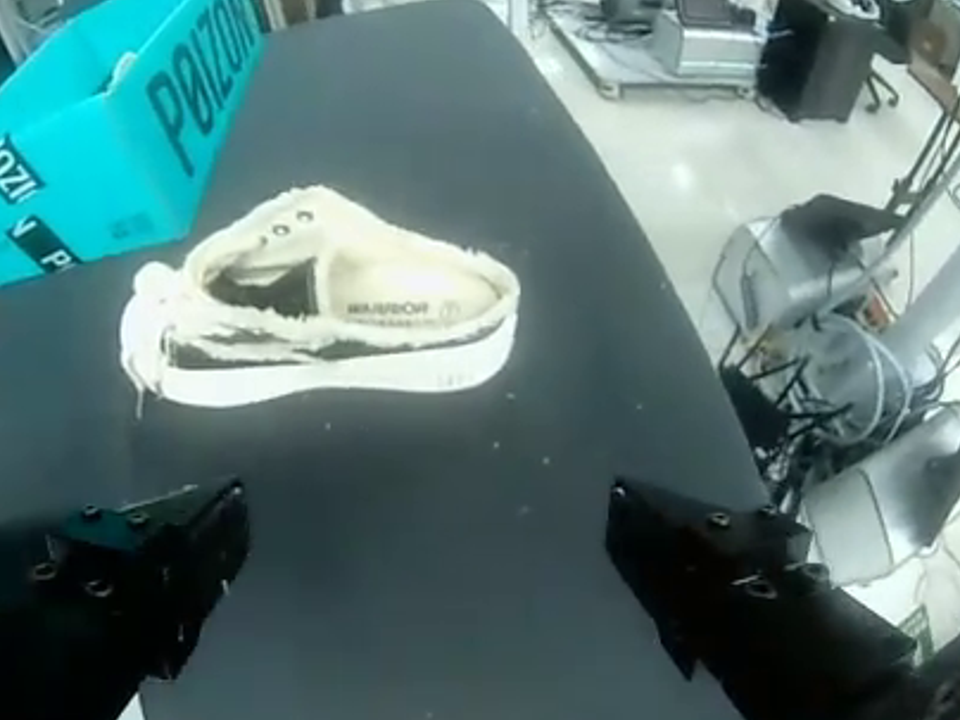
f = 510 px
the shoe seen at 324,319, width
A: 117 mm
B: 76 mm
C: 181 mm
A
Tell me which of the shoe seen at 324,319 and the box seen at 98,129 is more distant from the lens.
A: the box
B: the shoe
A
